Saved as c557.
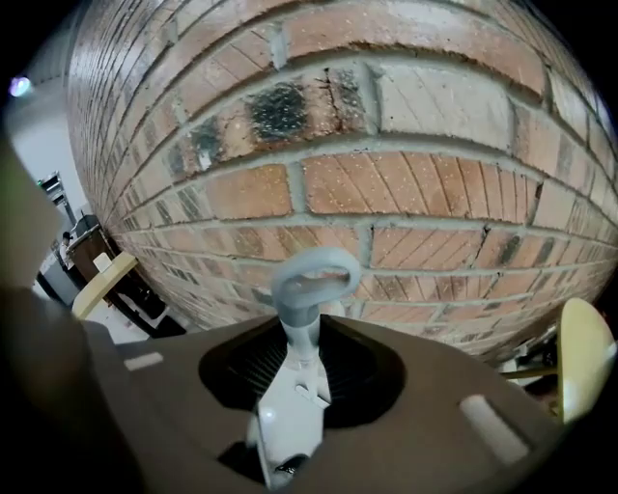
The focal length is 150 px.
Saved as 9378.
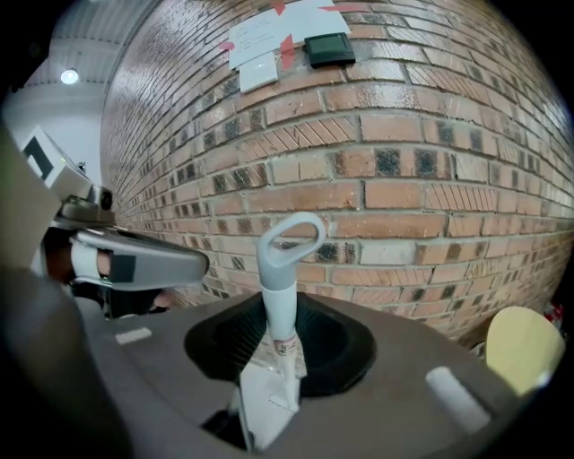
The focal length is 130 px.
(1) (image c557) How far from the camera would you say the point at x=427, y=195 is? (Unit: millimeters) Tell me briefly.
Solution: Approximately 91 mm.
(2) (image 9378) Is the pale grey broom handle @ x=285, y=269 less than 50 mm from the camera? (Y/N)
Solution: N
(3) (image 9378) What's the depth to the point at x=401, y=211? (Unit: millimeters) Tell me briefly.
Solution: I'd say 207 mm.
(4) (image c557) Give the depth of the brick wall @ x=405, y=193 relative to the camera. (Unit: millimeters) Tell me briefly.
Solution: The brick wall @ x=405, y=193 sits about 96 mm away.
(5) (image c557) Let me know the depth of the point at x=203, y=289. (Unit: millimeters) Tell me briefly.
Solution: I'd estimate 334 mm.
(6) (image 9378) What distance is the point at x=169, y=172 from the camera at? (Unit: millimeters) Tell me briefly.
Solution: Its depth is about 391 mm.
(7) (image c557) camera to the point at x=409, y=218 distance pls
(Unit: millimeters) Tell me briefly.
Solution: The camera is 106 mm from the point at x=409, y=218.
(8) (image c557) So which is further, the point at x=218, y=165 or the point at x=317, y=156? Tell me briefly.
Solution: My answer is the point at x=218, y=165.
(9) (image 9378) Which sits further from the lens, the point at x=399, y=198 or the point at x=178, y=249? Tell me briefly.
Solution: the point at x=399, y=198
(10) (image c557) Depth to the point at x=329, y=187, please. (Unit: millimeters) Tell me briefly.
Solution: About 111 mm from the camera.
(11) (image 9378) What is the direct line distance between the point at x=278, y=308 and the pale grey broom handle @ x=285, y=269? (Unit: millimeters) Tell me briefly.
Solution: Approximately 32 mm.
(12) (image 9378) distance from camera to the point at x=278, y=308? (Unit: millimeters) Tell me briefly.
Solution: About 84 mm from the camera.
